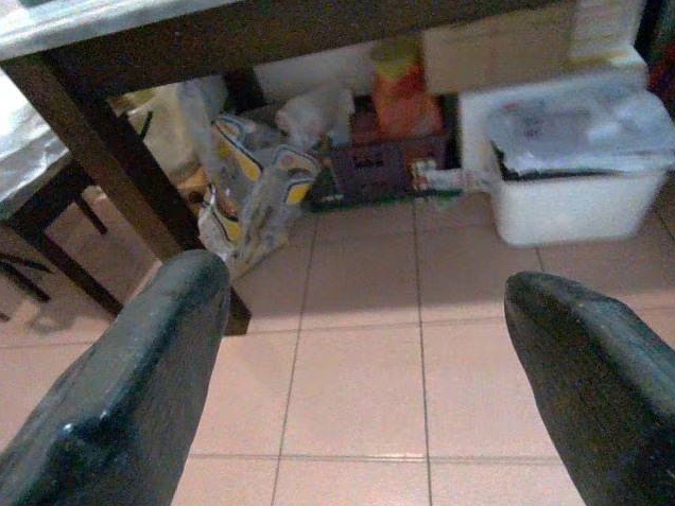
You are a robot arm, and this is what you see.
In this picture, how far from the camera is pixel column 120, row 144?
0.661 m.

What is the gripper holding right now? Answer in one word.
Nothing

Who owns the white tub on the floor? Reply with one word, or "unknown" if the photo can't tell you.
Unknown

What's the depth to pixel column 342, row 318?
1.012 m.

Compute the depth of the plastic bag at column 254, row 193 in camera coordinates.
1.037 m.

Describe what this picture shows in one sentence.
Two dark gripper fingers are open above a pinkish tiled floor, with a dark-legged table, plastic bags, a dark crate and a white container beyond them.

